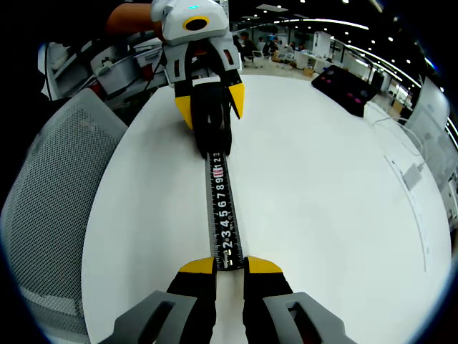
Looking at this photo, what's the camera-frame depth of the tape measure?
116 millimetres
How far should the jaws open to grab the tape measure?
25 millimetres
